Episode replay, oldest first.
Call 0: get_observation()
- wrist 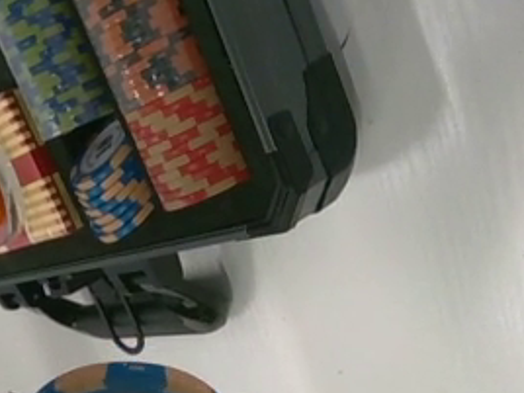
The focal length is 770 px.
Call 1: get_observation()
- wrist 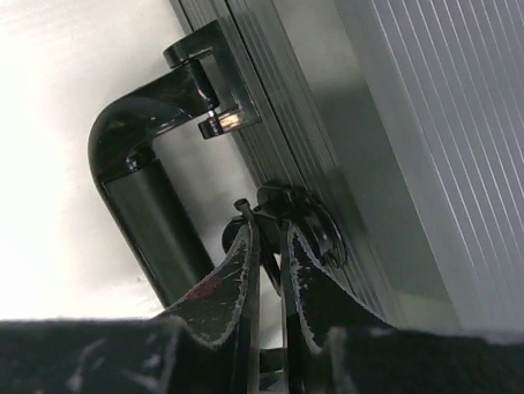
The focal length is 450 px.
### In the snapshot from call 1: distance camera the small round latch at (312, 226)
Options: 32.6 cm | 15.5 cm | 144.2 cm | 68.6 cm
15.5 cm

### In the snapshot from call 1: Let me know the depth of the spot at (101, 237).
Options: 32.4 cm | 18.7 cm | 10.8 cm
18.7 cm

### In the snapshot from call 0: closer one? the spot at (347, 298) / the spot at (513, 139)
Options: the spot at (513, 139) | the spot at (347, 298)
the spot at (513, 139)

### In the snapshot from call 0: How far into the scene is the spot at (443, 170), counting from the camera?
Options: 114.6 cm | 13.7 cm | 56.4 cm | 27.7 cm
27.7 cm

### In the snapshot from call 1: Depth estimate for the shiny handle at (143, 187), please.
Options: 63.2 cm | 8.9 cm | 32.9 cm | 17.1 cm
17.1 cm

